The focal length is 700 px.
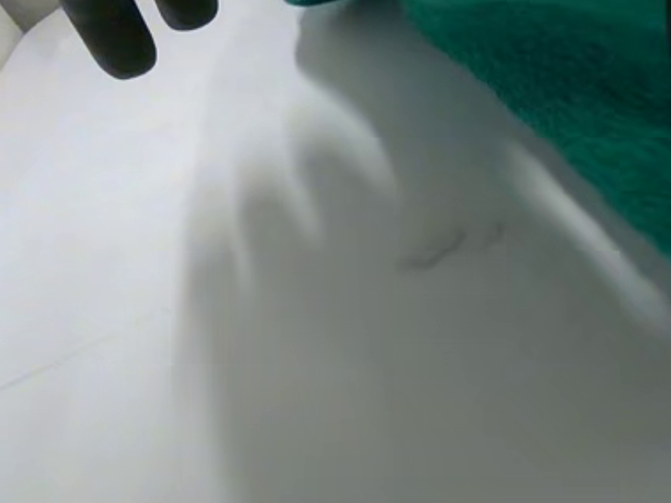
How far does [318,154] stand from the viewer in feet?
0.83

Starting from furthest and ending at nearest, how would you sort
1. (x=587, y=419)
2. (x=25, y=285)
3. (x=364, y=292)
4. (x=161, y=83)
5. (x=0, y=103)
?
(x=0, y=103) > (x=161, y=83) > (x=25, y=285) > (x=364, y=292) > (x=587, y=419)

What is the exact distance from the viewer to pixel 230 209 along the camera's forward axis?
25.5cm

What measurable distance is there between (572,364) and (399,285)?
0.06m

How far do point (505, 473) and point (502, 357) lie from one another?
29 millimetres

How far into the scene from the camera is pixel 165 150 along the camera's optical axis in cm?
31.5

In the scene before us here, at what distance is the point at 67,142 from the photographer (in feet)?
1.24

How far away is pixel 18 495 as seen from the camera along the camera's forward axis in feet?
0.65

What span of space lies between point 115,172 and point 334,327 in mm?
173

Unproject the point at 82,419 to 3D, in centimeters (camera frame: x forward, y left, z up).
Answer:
(20.9, 7.3, -4.9)

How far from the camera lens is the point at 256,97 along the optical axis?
309mm

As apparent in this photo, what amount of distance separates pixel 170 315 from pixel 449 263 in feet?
0.30

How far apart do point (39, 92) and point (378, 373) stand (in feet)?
1.28

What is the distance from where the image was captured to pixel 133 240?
10.60 inches

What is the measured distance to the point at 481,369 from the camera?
0.16 meters

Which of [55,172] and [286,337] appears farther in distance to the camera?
[55,172]

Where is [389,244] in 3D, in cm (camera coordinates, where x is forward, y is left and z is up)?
(20.5, -1.6, 0.2)

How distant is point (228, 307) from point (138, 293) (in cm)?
4.4

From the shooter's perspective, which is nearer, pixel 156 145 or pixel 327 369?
pixel 327 369

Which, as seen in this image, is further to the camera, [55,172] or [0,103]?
[0,103]

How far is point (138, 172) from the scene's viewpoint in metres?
0.31

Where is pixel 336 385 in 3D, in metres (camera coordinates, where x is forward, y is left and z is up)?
(0.178, -0.001, -0.034)

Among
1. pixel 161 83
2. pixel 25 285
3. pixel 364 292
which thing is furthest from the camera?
pixel 161 83
